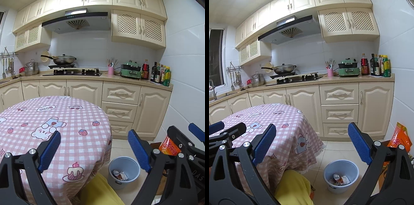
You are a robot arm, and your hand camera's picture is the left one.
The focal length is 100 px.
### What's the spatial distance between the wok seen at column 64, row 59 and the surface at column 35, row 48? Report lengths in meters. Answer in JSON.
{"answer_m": 0.927}

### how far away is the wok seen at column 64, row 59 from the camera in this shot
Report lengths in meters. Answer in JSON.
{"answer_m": 1.125}

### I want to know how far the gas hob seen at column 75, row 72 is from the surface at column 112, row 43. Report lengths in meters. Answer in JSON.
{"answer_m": 0.746}

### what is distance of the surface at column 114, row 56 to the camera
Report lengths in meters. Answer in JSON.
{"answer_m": 1.367}

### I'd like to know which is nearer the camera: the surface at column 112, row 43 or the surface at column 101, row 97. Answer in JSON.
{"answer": "surface at column 101, row 97"}

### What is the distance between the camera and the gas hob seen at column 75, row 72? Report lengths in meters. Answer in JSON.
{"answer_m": 1.156}

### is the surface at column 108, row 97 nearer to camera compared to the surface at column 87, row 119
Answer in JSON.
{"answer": false}

